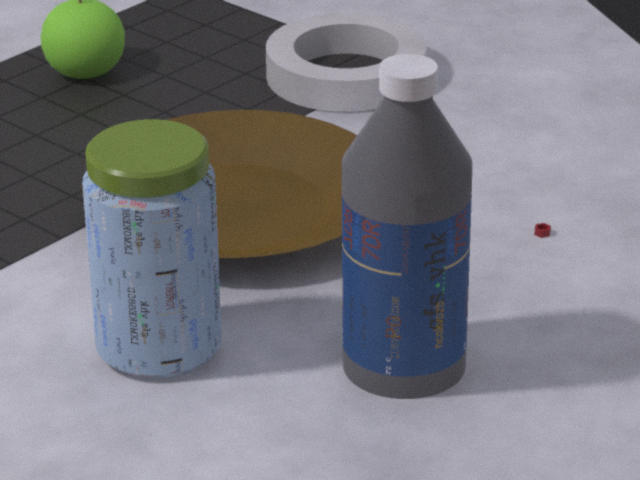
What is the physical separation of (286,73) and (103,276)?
0.355 metres

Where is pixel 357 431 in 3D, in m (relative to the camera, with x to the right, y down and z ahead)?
(0.020, 0.103, 1.079)

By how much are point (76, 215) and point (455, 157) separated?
0.324 meters

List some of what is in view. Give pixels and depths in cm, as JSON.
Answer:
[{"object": "jar", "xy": [152, 247], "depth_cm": 107.4}]

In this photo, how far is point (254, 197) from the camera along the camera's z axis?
1291 mm

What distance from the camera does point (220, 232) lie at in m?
1.253

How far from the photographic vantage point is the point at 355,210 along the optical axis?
1060mm

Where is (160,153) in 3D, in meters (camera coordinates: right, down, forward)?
(-0.086, -0.046, 1.076)

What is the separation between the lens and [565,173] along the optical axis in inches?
52.23

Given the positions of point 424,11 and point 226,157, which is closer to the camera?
point 226,157

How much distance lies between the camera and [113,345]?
111.5cm

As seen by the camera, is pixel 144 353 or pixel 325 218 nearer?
pixel 144 353

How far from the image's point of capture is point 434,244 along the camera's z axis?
1.057 m

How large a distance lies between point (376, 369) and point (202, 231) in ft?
0.399

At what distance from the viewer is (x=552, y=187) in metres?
1.310

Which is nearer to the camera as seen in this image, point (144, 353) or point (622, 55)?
point (144, 353)

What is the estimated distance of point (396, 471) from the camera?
104.8cm

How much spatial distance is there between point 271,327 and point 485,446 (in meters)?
0.165
